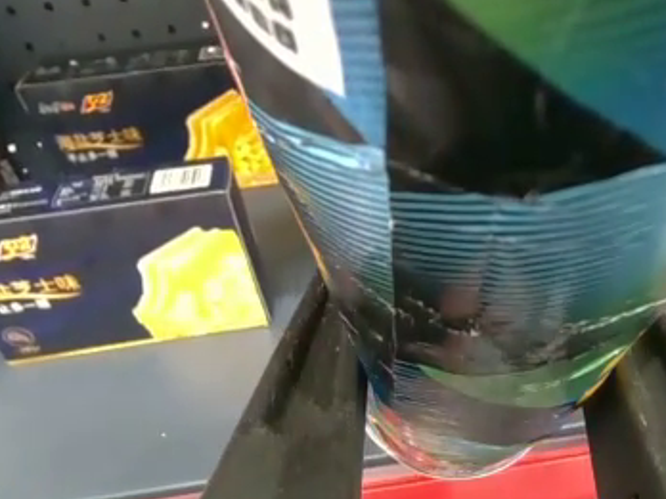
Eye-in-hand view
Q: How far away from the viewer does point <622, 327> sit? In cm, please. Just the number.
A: 6.4
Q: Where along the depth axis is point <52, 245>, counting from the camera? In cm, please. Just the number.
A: 34.0
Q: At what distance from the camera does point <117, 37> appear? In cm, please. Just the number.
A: 46.1
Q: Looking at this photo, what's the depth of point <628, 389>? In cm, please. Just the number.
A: 8.1
